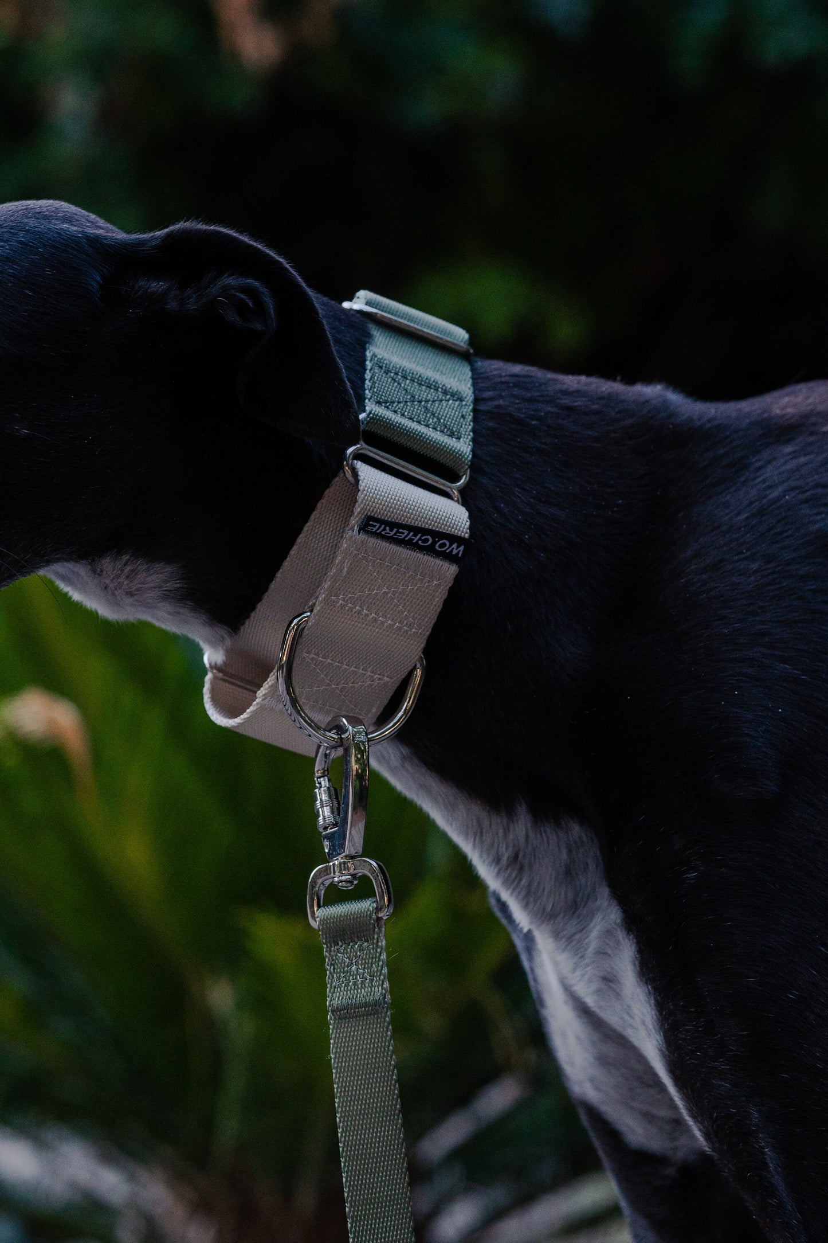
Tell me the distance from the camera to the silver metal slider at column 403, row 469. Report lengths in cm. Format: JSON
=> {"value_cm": 72.0}
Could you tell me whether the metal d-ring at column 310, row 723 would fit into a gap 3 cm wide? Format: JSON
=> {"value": false}
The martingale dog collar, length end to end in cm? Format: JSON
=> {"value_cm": 15.5}
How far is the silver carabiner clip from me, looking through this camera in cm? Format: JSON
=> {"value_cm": 73.4}
